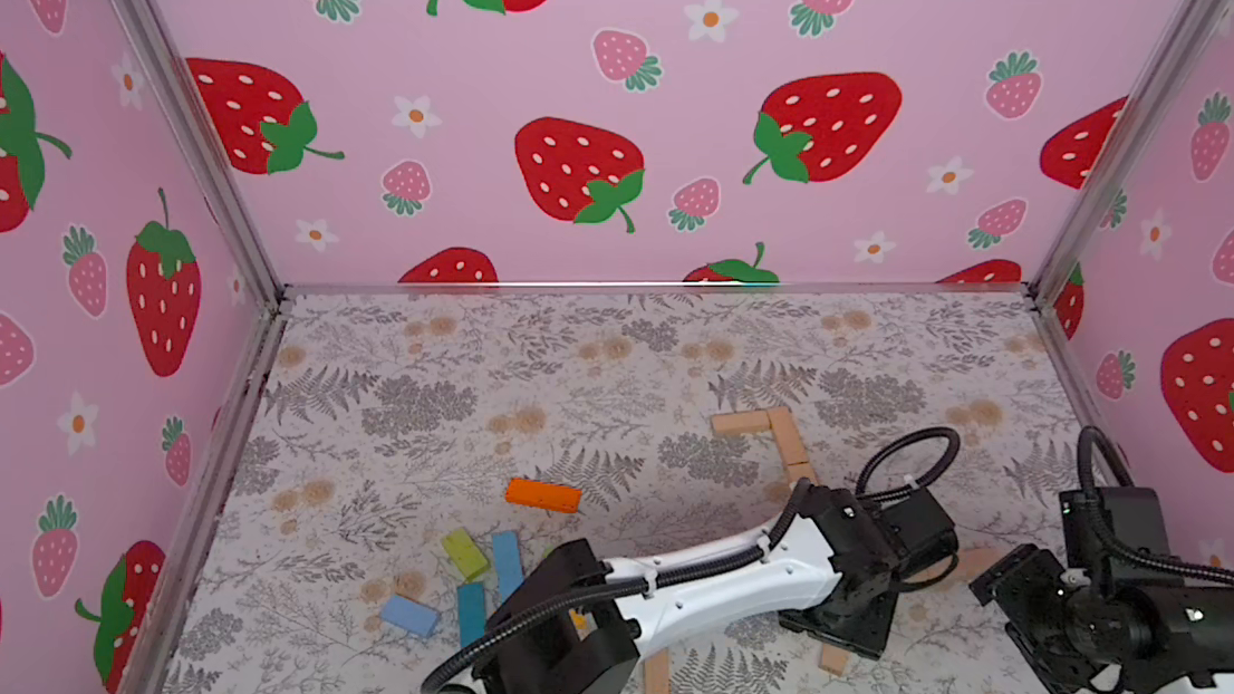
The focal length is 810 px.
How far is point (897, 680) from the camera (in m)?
0.866
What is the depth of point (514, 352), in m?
1.159
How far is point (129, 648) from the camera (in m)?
0.933
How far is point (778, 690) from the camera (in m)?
0.859
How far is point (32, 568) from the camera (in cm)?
76.8
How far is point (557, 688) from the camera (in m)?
0.523
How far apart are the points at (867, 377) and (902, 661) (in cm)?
39.7
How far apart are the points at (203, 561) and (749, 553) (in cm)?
70.1
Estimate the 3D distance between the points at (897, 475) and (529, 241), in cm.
60.6
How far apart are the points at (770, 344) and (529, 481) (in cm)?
40.2
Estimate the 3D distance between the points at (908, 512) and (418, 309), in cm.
78.7
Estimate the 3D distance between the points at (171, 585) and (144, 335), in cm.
30.3
